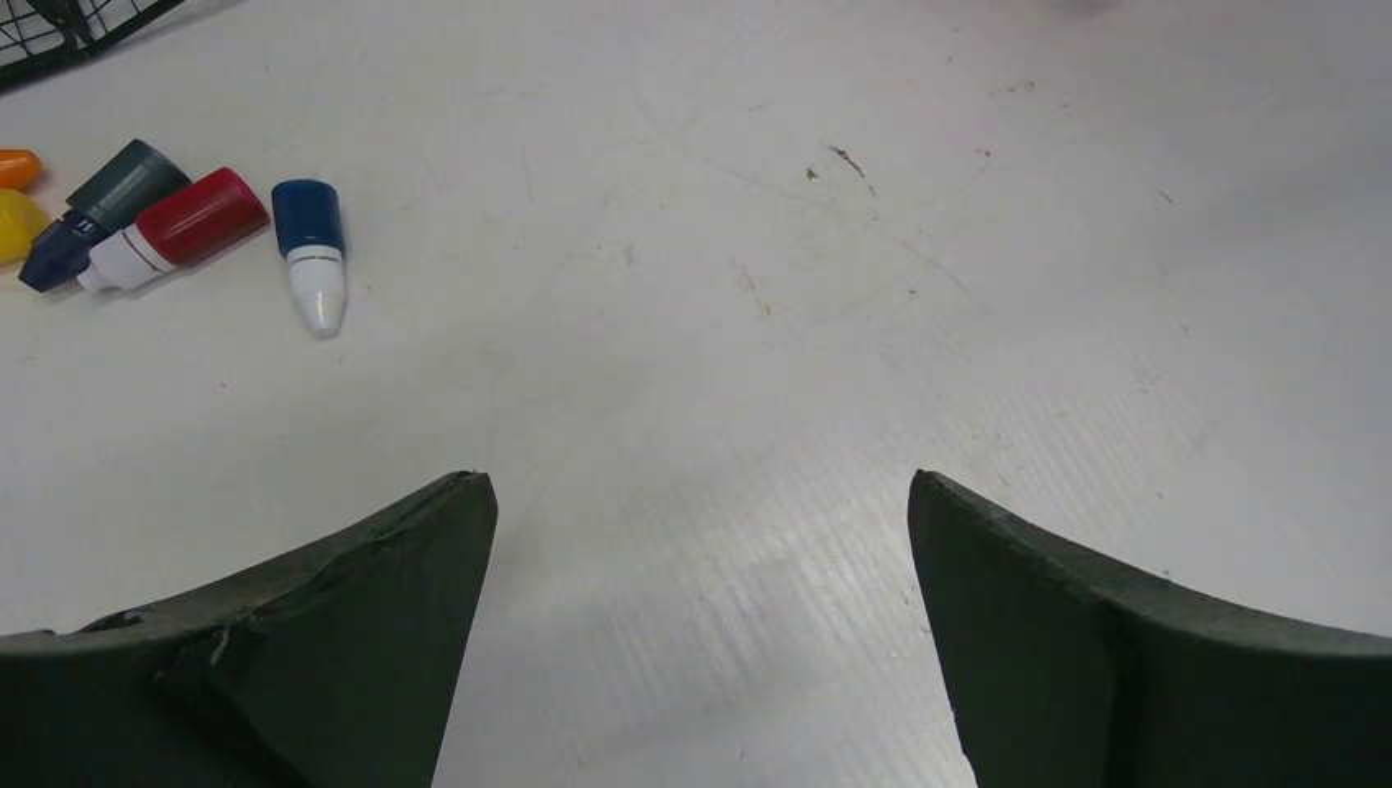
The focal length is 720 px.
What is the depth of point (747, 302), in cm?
25.5
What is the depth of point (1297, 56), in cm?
31.0
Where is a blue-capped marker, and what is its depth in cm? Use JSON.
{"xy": [302, 197], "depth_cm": 23.5}
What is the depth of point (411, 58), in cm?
28.0
